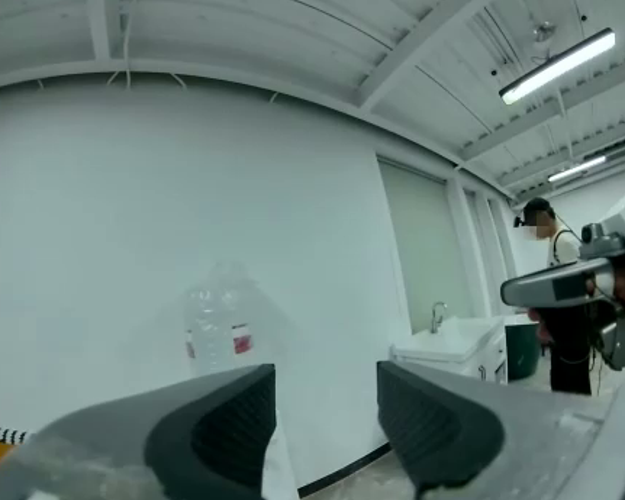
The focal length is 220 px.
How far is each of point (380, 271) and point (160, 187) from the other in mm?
1486

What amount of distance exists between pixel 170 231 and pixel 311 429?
4.311ft

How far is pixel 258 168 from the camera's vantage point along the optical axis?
1.305 m

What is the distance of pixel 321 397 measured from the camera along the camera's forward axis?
1.105 metres

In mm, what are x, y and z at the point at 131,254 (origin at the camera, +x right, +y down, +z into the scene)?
(-871, 20, 883)

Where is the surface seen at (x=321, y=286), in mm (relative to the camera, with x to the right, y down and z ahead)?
(52, 218, 1292)

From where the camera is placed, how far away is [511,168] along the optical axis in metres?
2.833

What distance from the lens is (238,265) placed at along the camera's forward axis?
838 mm

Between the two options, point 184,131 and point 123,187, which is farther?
point 184,131

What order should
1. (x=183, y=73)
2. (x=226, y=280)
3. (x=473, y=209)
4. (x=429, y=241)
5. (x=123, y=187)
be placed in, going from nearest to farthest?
(x=226, y=280) → (x=123, y=187) → (x=183, y=73) → (x=429, y=241) → (x=473, y=209)

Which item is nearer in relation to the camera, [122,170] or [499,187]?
[122,170]

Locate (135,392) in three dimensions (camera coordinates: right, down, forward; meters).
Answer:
(-0.808, 0.643, 0.732)

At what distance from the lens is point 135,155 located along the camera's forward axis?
3.207ft

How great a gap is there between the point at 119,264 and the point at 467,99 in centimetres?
300.6

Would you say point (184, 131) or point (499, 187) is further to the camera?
point (499, 187)

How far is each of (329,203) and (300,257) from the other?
455mm

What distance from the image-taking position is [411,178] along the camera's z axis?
2306 millimetres

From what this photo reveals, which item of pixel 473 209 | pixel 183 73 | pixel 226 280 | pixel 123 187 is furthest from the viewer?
pixel 473 209

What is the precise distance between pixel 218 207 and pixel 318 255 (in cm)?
64.5

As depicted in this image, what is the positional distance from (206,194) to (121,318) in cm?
75.5

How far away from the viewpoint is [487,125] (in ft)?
6.414

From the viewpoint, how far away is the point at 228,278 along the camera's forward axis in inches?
30.18

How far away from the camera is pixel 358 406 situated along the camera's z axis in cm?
118.4
